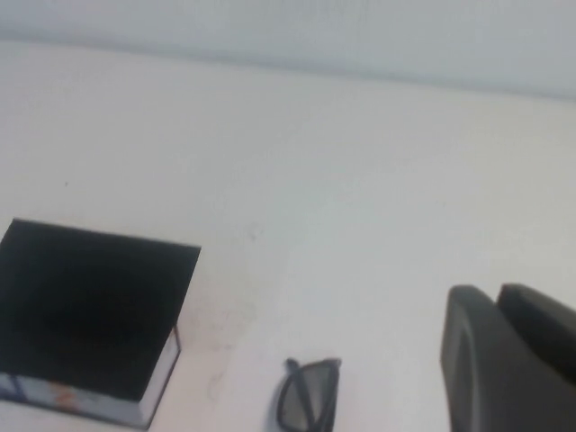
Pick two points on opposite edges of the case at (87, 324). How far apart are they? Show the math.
Actual span ≈ 14.9 cm
Edges: (74, 413), (102, 232)
Apparent span = √((102 − 74)² + (413 − 232)²) = 183 px
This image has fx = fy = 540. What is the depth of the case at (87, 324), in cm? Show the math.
Depth = focal length × actual span ÷ apparent span = 540 × 14.9 ÷ 183 = 44.0 cm
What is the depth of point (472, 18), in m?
0.672
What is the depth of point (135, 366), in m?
0.397
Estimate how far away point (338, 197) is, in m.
0.593
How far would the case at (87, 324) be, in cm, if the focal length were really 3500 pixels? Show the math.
Depth = focal length × actual span ÷ apparent span = 3500 × 14.9 ÷ 183 = 285.0 cm
